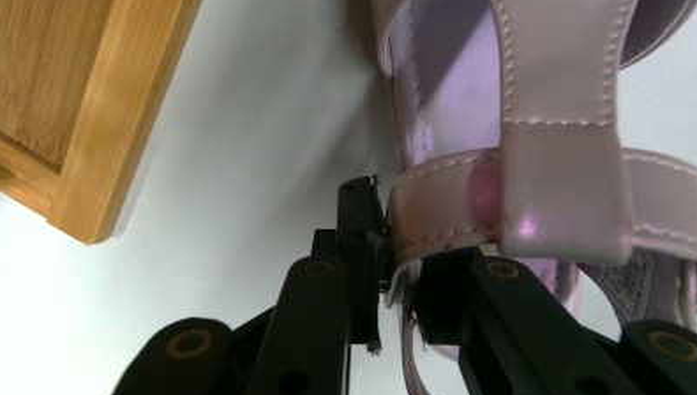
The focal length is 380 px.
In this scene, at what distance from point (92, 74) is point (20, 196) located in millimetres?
60

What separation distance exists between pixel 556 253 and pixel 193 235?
128 millimetres

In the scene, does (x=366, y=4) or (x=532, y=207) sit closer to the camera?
(x=532, y=207)

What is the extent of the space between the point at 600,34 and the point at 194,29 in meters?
0.11

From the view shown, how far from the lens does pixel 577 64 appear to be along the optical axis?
6.4cm

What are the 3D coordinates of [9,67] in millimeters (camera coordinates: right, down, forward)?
(-118, -45, 135)

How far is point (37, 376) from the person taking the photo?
187 mm

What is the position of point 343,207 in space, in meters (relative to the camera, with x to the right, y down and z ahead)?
(-0.001, 0.002, 0.091)

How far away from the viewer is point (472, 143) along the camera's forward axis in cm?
10.3

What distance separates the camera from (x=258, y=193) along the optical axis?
13.9cm

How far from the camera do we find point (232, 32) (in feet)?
0.40

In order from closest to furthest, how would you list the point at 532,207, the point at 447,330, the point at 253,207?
the point at 532,207 < the point at 447,330 < the point at 253,207

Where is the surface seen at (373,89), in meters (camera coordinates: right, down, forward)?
(0.008, -0.034, 0.121)

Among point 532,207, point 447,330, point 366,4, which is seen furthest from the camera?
point 366,4

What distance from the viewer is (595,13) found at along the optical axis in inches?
2.47

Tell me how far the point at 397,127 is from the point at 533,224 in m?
0.04

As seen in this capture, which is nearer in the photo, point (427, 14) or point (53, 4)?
point (427, 14)

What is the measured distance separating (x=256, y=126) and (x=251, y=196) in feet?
0.09

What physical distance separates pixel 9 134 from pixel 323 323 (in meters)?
0.15

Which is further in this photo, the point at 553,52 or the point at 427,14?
the point at 427,14

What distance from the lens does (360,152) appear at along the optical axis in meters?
0.13

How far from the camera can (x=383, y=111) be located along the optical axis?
122 mm

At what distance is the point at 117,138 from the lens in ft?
0.43
